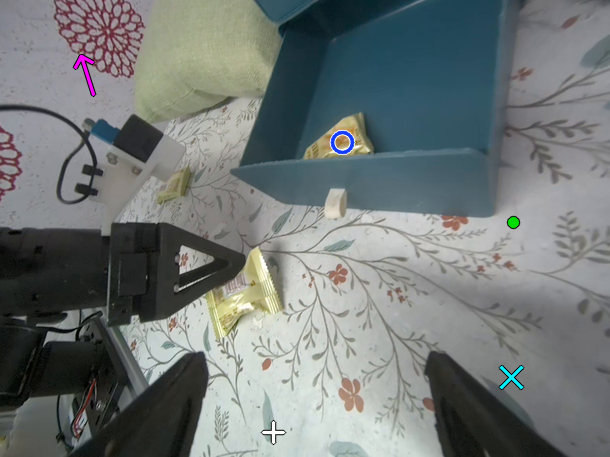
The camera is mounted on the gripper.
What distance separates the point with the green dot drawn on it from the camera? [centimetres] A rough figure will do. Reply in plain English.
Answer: Looking through the camera, the point with the green dot drawn on it is about 14 centimetres away.
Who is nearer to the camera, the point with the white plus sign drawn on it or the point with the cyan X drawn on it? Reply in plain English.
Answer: Looking at the point with the white plus sign drawn on it and the point with the cyan X drawn on it, the camera sits closer to the point with the cyan X drawn on it.
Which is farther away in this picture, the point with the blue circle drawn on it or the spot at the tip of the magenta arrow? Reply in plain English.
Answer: Of the point with the blue circle drawn on it and the spot at the tip of the magenta arrow, the more distant from the viewpoint is the spot at the tip of the magenta arrow.
